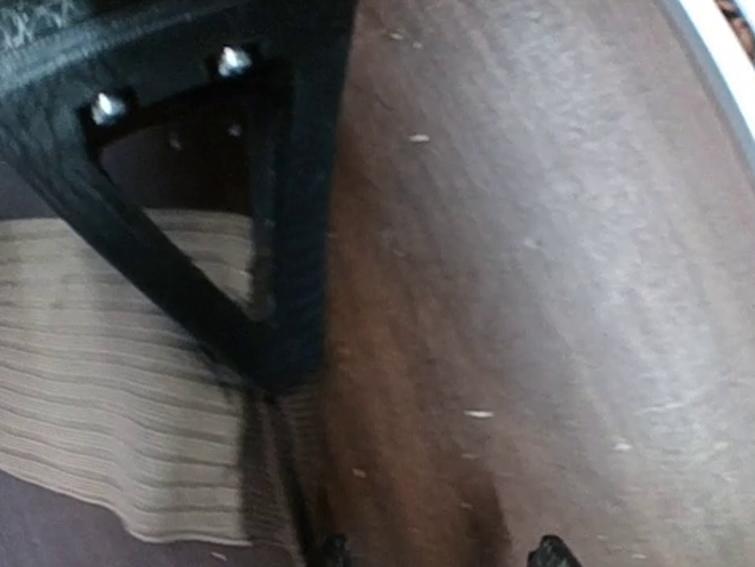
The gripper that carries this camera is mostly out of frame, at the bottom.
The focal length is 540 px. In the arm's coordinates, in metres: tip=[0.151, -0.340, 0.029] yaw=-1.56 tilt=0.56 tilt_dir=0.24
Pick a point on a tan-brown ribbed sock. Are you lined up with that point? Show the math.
Tan-brown ribbed sock: pixel (51, 373)
Going straight down, the gripper lands at: (456, 525)
Gap right in the picture ≈ -0.115 m
Gap up in the picture ≈ 0.030 m
Picture right, in the arm's axes = (cos(yaw), sin(yaw)) = (cos(-1.56), sin(-1.56)) = (0.011, -1.000)
Picture up, in the arm's axes = (-sin(yaw), cos(yaw)) = (1.000, 0.011)
Move = gap right × picture right + gap up × picture up = -0.115 × (0.011, -1.000) + 0.030 × (1.000, 0.011) = (0.029, 0.115) m
Goal = tip + move = (0.151, -0.340) + (0.029, 0.115) = (0.180, -0.225) m
Length of the move = √(0.029² + 0.115²) = 0.119 m
Lined up (within 0.02 m)? 0.119 ≥ 0.02, so no
